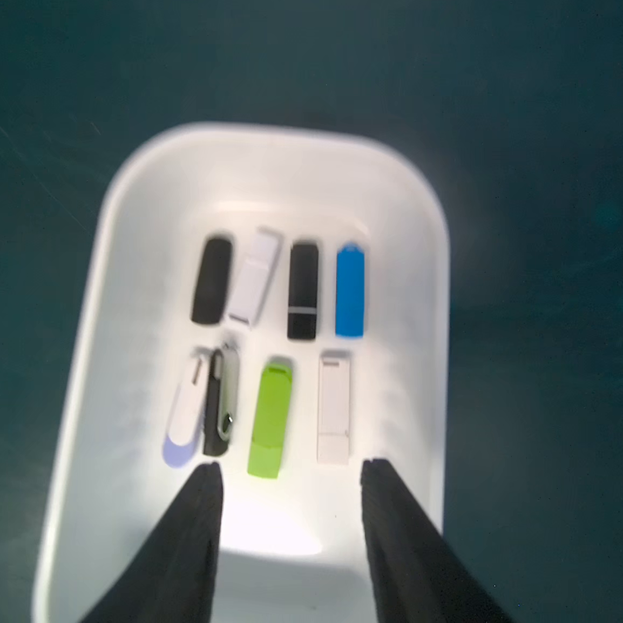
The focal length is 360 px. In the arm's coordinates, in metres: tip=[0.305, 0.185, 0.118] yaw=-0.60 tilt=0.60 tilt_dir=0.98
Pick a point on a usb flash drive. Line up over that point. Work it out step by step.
Usb flash drive: pixel (261, 257)
Spot straight below the gripper: (285, 407)
Gap right in the image ≈ -0.015 m
Gap up in the image ≈ 0.086 m
Image right, in the arm's axes = (cos(yaw), sin(yaw)) = (cos(-0.60), sin(-0.60)) = (0.825, -0.565)
Image up, in the arm's axes = (-sin(yaw), cos(yaw)) = (0.565, 0.825)
Move = gap right × image right + gap up × image up = -0.015 × (0.825, -0.565) + 0.086 × (0.565, 0.825) = (0.036, 0.079) m
Goal = tip + move = (0.305, 0.185) + (0.036, 0.079) = (0.341, 0.264) m
Length of the move = √(0.036² + 0.079²) = 0.087 m
Lined up to begin with (within 0.02 m)? 0.087 ≥ 0.02, so no
